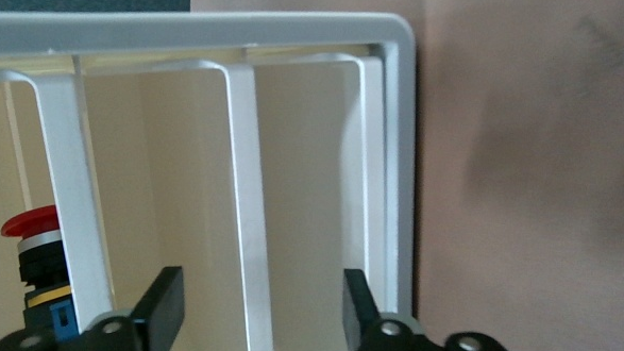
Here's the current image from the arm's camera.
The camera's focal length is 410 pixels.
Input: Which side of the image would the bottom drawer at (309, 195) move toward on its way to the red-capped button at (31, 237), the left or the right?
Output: Left.
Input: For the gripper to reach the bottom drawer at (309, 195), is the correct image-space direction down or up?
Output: Up.
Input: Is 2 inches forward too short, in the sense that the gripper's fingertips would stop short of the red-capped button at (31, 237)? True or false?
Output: False.
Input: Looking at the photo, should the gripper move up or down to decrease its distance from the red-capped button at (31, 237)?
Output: Up.
